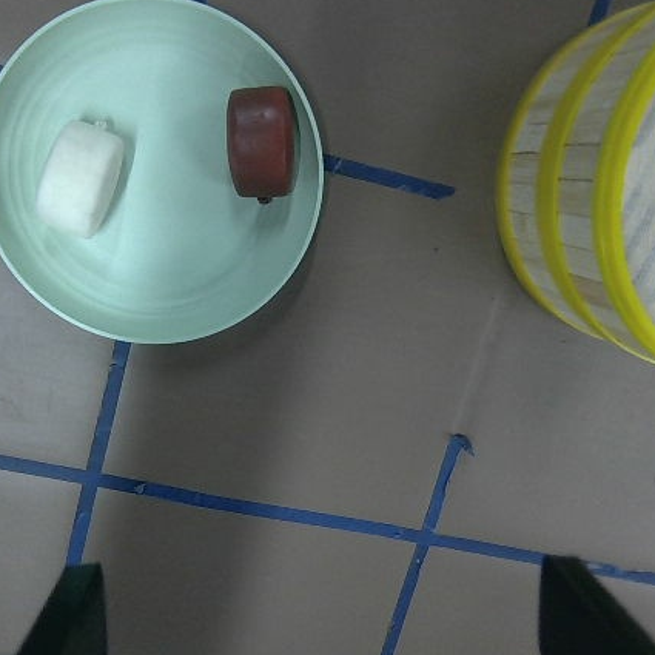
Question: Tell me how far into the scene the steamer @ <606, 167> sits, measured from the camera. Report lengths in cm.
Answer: Close to 34.9 cm.

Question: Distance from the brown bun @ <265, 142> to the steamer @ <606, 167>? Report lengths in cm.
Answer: ~17.6 cm

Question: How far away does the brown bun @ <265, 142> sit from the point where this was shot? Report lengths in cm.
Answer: 40.3 cm or so.

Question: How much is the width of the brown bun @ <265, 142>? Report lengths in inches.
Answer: About 1.5 in, judging by the image.

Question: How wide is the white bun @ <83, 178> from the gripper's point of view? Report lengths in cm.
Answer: I'd put it at 4.1 cm.

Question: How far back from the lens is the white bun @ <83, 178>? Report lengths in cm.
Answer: 39.9 cm.

